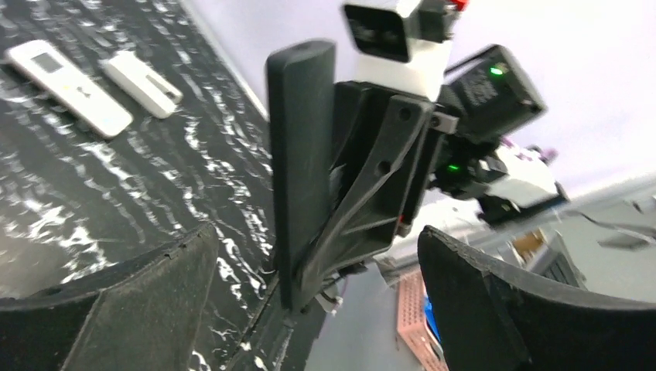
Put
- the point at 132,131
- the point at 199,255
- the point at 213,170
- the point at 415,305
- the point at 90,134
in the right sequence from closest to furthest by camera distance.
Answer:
the point at 199,255
the point at 90,134
the point at 132,131
the point at 213,170
the point at 415,305

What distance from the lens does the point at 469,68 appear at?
10.07 inches

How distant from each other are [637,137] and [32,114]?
102.1 cm

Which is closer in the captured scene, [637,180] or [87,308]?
[87,308]

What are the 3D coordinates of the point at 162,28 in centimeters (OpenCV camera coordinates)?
(-29.7, -29.8, 61.7)

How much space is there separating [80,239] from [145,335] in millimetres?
346

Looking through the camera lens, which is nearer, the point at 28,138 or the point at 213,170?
the point at 28,138

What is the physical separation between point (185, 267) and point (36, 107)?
405 millimetres

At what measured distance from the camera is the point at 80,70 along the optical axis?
44.3 cm

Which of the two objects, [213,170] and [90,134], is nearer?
[90,134]

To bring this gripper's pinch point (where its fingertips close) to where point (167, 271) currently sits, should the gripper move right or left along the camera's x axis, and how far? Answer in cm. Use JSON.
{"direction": "left", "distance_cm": 4.5}

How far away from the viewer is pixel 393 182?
0.209 meters

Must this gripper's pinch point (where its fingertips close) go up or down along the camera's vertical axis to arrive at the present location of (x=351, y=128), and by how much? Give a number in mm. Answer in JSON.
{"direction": "up", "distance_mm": 54}

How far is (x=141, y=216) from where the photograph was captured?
0.429 metres

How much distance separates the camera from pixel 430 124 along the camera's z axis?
20.1 cm

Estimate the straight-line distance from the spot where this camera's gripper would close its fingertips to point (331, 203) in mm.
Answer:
47

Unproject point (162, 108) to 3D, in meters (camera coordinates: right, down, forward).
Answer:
(-0.244, -0.122, 0.507)

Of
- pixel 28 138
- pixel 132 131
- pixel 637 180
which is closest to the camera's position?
pixel 28 138

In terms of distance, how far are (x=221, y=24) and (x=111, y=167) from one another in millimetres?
500

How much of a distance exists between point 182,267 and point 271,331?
0.461 m

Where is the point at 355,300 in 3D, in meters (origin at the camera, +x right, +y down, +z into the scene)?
(0.077, 0.256, 0.768)

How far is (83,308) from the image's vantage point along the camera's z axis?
0.215ft

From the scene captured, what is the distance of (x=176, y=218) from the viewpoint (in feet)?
1.548

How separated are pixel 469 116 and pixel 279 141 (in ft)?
0.565

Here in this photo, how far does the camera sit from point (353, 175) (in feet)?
0.694

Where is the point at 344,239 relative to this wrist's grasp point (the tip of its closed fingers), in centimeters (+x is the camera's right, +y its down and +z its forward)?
(1.6, 1.3, 5.0)

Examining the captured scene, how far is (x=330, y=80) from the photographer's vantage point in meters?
0.141
